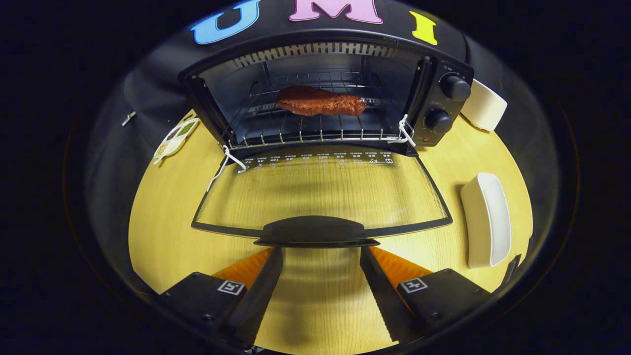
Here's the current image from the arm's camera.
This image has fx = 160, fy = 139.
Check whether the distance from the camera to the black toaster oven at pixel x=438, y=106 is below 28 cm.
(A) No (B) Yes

B

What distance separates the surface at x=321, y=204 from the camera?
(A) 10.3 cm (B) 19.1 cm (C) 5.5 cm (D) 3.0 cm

B

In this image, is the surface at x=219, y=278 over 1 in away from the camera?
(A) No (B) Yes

B

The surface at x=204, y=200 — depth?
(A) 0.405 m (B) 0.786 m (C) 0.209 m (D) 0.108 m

C

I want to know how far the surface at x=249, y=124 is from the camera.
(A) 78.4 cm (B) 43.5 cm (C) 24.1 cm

C

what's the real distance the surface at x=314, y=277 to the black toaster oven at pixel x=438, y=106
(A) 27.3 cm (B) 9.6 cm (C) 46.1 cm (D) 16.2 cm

A

